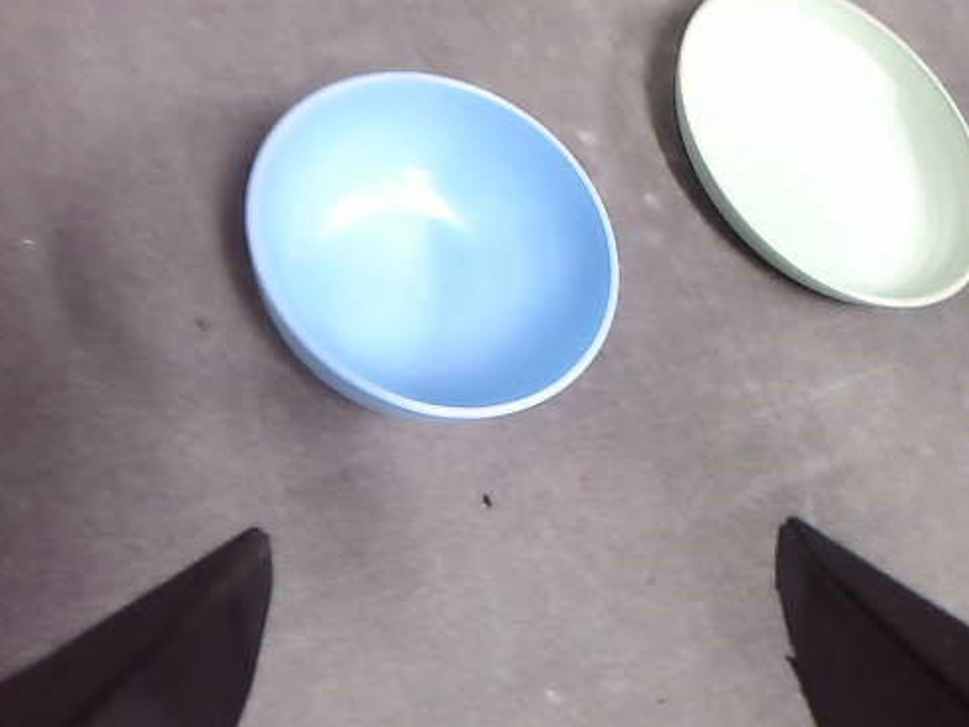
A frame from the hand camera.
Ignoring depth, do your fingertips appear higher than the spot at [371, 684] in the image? yes
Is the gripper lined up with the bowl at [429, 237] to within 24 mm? no
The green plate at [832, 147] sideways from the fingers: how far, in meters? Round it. 0.17 m to the right
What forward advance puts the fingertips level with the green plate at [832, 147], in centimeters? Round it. approximately 40 cm
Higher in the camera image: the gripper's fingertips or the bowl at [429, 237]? the bowl at [429, 237]
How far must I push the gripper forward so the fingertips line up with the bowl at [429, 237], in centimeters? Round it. approximately 26 cm
